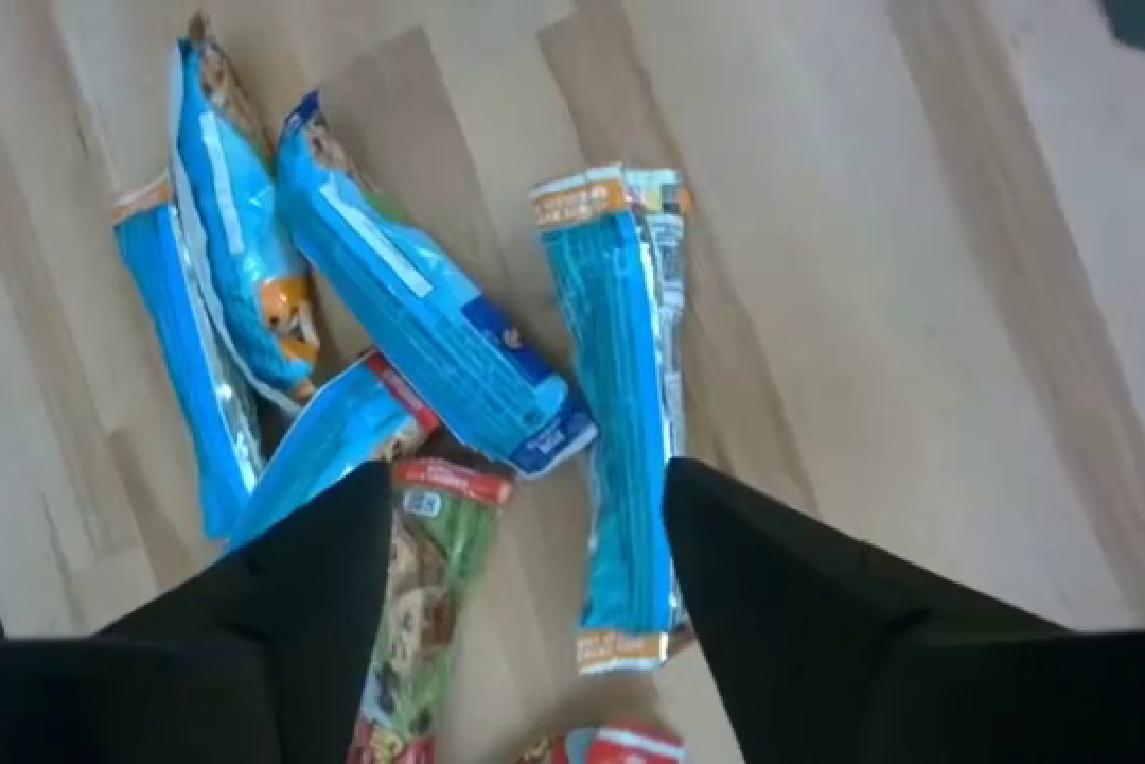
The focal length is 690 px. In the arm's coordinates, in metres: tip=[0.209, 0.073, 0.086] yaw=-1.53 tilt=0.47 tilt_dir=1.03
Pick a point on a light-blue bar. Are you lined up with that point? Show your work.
Light-blue bar: pixel (620, 425)
Where the gripper would land: (631, 421)
Error right in the image ≈ -0.003 m
Error up in the image ≈ -0.001 m
Image right, in the arm's axes = (cos(yaw), sin(yaw)) = (cos(-1.53), sin(-1.53)) = (0.041, -0.999)
Image up, in the arm's axes = (-sin(yaw), cos(yaw)) = (0.999, 0.041)
Move = error right · image right + error up · image up = -0.003 · (0.041, -0.999) + (-0.001) · (0.999, 0.041) = (-0.001, 0.003) m
Target = tip + move = (0.209, 0.073) + (-0.001, 0.003) = (0.208, 0.076) m
Distance to move = √((-0.001)² + 0.003²) = 0.003 m
Lined up (within 0.02 m)? 0.003 < 0.02, so yes
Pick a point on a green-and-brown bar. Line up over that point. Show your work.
Green-and-brown bar: pixel (435, 571)
Where the gripper would land: (631, 421)
Error right in the image ≈ -0.058 m
Error up in the image ≈ -0.051 m
Image right, in the arm's axes = (cos(yaw), sin(yaw)) = (cos(-1.53), sin(-1.53)) = (0.041, -0.999)
Image up, in the arm's axes = (-sin(yaw), cos(yaw)) = (0.999, 0.041)
Move = error right · image right + error up · image up = -0.058 · (0.041, -0.999) + (-0.051) · (0.999, 0.041) = (-0.053, 0.056) m
Target = tip + move = (0.209, 0.073) + (-0.053, 0.056) = (0.156, 0.129) m
Distance to move = √((-0.053)² + 0.056²) = 0.077 m
Lined up to begin with (within 0.02 m)? 0.077 ≥ 0.02, so no
